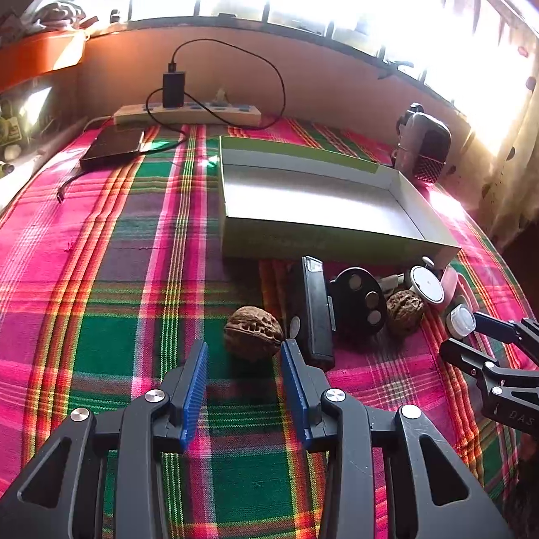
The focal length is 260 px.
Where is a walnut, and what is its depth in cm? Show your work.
Pixel: (253, 336)
Edges: (243, 358), (263, 309)
Span in pixels = sqrt((263 - 243)^2 + (358 - 309)^2) = 53 px
Physical span ≈ 2.6 cm
Distance = focal length * physical span / span in pixels = 260 * 2.6 / 53 = 12.8 cm
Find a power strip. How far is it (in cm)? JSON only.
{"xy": [242, 115], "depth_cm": 36.4}
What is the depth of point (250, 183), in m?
0.241
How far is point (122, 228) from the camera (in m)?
0.184
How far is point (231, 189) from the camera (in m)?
0.231
